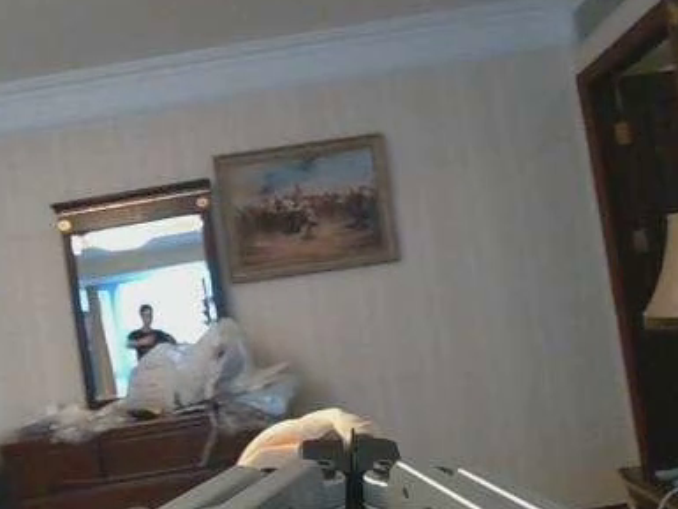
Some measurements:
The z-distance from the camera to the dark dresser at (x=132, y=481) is 2.7 m.
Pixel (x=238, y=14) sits 3.0 m from the camera.
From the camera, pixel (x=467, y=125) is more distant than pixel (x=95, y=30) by 0.5 m.
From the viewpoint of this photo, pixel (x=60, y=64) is 3.1 m away.
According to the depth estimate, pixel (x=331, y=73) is 3.4 m from the camera.
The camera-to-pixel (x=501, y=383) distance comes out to 3.3 m.
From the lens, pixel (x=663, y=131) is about 3.1 m away.
